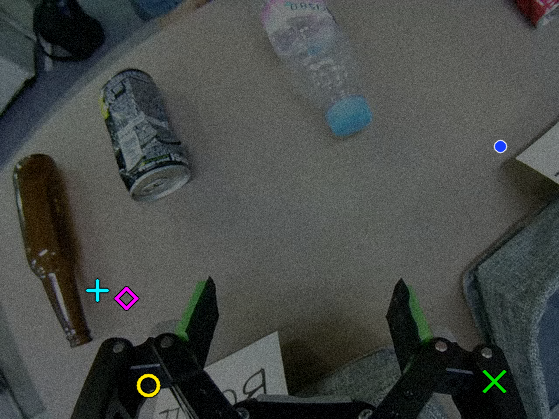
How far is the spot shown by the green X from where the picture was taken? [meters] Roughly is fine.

0.07 m

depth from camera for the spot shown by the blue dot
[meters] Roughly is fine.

0.20 m

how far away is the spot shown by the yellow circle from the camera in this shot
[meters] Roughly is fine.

0.09 m

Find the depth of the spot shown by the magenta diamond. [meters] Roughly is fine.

0.22 m

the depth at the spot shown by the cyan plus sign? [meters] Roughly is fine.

0.22 m

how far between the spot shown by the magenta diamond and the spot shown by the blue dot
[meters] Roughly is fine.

0.31 m

